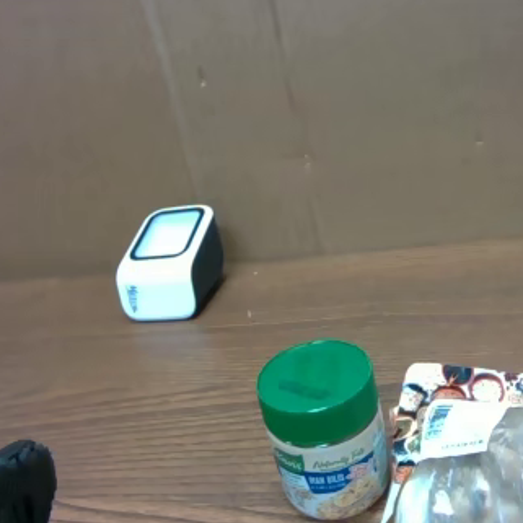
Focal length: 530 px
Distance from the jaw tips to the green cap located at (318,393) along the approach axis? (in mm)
Roughly 155 millimetres.
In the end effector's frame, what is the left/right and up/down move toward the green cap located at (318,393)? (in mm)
Go 5 millimetres to the left and 99 millimetres down.
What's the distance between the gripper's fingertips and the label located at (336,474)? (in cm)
Around 20.2 centimetres, I'd say.
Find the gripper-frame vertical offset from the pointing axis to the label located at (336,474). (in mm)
The up/down offset of the label located at (336,474) from the tool axis, in the end effector's frame, is 144 millimetres down.
